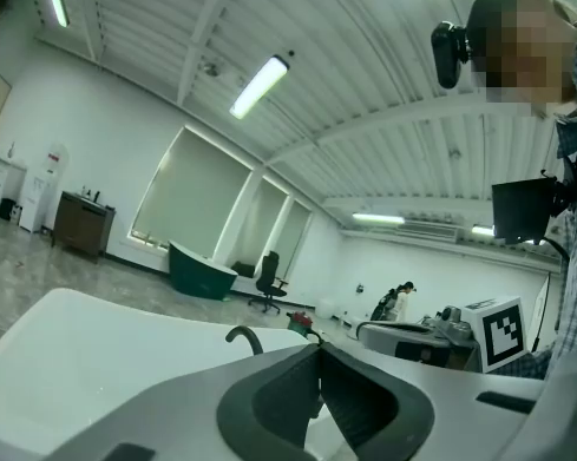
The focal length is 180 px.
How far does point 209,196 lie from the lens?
357.1 cm

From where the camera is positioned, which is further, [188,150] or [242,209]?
[242,209]

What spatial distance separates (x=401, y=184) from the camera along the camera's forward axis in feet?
9.00

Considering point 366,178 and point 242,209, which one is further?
point 242,209

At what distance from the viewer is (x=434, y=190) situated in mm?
2382

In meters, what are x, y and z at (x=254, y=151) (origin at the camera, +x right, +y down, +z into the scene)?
(-0.715, -1.620, 3.576)

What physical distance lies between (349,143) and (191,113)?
2.78 m

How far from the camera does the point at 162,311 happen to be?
188.6cm

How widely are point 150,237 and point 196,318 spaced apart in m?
1.93

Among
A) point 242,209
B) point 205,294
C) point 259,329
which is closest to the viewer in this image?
point 259,329

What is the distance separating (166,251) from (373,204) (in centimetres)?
414.1

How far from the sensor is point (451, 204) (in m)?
2.20

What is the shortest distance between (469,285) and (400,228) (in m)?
2.01

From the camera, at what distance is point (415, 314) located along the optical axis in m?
3.13

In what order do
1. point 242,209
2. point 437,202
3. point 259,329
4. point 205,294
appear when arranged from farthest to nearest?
point 242,209 > point 205,294 > point 437,202 > point 259,329

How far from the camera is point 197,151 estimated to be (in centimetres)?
330.3

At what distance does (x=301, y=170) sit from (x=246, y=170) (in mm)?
1219

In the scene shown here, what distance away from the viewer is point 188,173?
10.726ft

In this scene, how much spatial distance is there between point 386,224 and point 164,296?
480.0 centimetres

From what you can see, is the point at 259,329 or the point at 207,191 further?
the point at 207,191

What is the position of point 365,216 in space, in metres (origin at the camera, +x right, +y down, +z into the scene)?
(1.707, -0.345, 3.786)

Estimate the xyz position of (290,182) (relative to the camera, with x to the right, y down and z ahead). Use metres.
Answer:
(0.043, -1.109, 4.072)

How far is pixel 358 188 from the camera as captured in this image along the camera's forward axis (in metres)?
3.55
